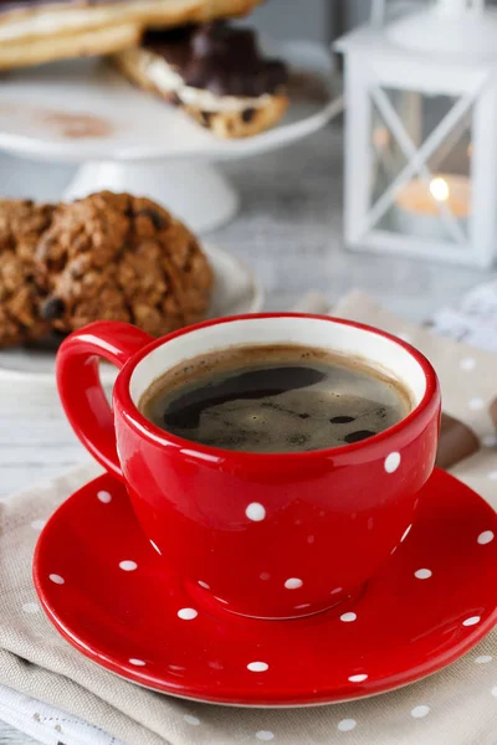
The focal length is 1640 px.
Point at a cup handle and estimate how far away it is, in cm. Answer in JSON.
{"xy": [90, 384], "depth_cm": 52.5}
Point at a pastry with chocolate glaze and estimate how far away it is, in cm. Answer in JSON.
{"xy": [211, 76], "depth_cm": 79.0}
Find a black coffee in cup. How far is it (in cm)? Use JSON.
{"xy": [273, 399], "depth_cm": 48.9}
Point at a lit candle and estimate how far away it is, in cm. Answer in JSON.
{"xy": [430, 204], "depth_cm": 79.9}
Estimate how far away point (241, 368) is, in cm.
50.4
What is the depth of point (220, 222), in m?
0.851
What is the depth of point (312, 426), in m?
0.473
